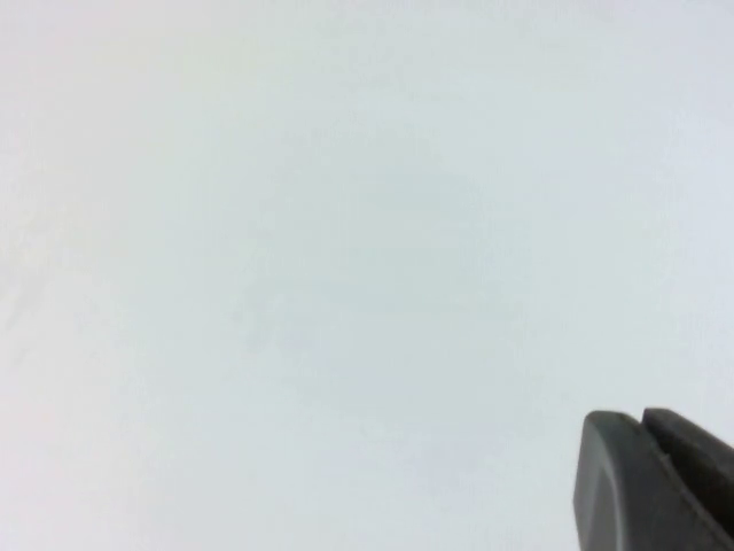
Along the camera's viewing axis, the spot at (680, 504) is 3.2 in out.
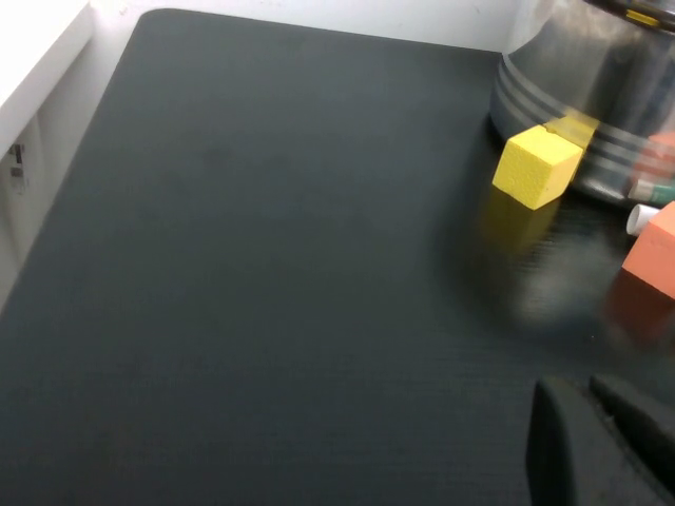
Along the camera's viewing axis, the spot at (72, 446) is 9.9 in out.
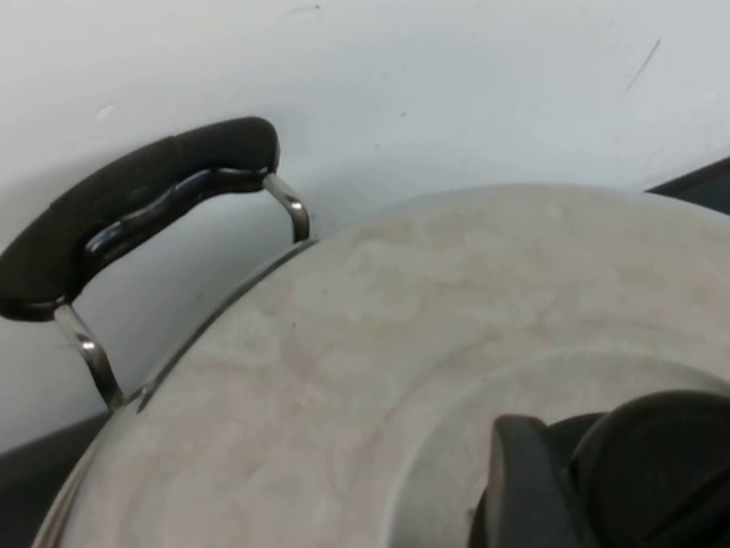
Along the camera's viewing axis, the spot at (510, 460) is 3.8 in out.
